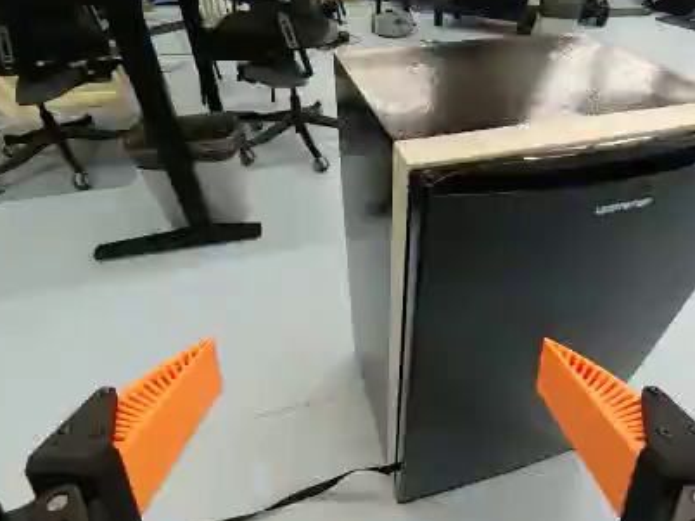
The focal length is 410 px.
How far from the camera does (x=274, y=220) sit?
1.649 metres

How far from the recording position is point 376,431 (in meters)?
0.991

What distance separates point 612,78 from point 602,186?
24.0 cm

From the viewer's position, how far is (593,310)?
0.545m

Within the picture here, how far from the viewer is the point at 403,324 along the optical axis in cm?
50.8

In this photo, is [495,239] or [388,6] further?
[388,6]

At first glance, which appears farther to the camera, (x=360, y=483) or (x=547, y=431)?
(x=360, y=483)

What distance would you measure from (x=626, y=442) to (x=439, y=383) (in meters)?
0.484

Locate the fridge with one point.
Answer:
(369, 231)

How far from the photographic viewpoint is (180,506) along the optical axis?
902 mm

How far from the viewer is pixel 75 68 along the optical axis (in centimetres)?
169.0

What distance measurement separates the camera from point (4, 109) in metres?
2.452

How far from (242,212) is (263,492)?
1.001 metres

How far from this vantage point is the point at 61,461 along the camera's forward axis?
4.58 inches

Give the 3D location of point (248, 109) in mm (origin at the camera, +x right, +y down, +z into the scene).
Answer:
(-583, -893, 2510)

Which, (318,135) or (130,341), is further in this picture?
(318,135)

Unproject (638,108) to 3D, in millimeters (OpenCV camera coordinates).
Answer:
(349, -182, 461)

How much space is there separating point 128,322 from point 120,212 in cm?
64.7
